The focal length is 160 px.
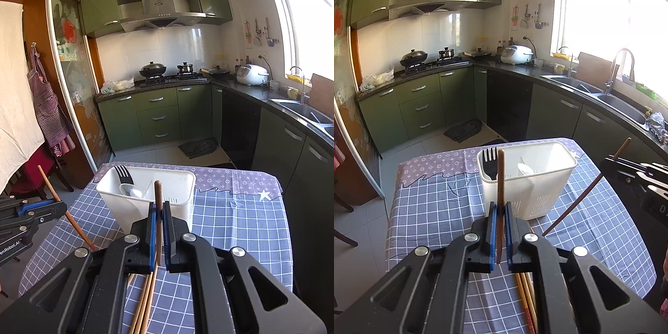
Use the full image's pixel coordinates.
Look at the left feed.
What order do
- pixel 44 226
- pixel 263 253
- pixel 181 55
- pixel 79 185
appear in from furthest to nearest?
pixel 181 55
pixel 79 185
pixel 44 226
pixel 263 253

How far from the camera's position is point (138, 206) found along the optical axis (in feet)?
0.69

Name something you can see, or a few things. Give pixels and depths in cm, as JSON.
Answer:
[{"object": "white caddy", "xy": [183, 180], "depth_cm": 23.8}, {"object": "tabletop", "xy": [235, 218], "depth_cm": 32.3}]

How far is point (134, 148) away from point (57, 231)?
5.550 feet

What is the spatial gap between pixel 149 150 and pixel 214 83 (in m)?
1.13

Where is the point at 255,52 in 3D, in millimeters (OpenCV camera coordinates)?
(1008, -1257, 1191)

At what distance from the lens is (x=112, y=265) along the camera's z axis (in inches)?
2.31

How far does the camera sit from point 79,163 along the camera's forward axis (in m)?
1.33

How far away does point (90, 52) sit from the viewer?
4.473ft

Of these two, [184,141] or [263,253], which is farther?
[184,141]

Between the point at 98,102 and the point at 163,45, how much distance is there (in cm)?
116.8

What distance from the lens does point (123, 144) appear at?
6.248 feet

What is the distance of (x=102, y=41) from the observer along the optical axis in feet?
4.84

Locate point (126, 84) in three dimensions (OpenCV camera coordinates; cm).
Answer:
(-47.1, -99.2, 165.9)

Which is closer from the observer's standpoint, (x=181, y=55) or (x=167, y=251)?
(x=167, y=251)

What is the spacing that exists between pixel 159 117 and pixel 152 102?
0.677ft

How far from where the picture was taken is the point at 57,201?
150 mm

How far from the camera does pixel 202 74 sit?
5.762 ft
